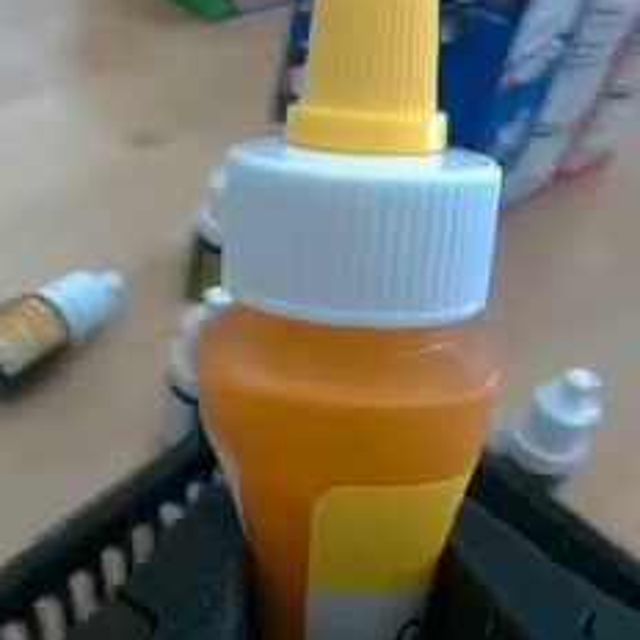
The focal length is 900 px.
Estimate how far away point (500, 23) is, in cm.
22.3
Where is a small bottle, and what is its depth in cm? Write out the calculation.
Pixel: (26, 335)
Opposite edges: (20, 295), (65, 355)
Size in pixels = √((65 − 20)² + (355 − 295)²) = 75 px
Physical size ≈ 1.9 cm
Depth = focal length × physical size ÷ size in pixels = 900 × 1.9 ÷ 75 = 22.8 cm
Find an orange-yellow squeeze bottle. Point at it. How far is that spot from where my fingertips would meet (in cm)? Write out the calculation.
Where the fingertips would meet: pixel (333, 518), depth ≈ 11.0 cm
Orange-yellow squeeze bottle: pixel (348, 371), depth ≈ 7.7 cm
Forward = object depth − fingertip depth = 7.7 − 11.0 = -3.3 cm
Right of the fingertips ≈ -0.2 cm
Down from the fingertips ≈ -1.8 cm
Total distance = √(forward² + right² + down²) = √((-3.3)² + (-0.2)² + (-1.8)²) = 3.8 cm
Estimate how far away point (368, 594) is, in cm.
8.2
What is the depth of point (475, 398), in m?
0.079
